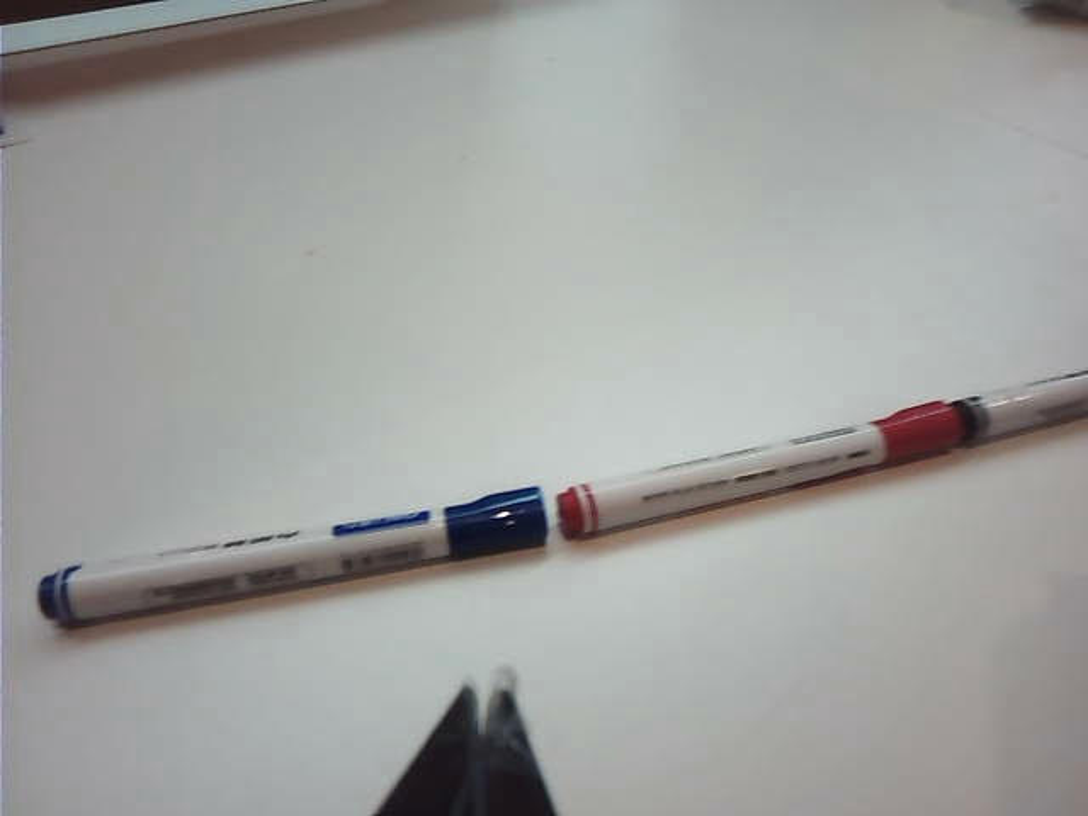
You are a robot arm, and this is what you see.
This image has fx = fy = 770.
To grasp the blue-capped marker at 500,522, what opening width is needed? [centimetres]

Probably around 1.7 cm.

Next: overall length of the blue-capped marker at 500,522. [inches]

Looks like 5.6 in.

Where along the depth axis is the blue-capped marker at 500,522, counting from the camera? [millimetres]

I'd say 234 mm.

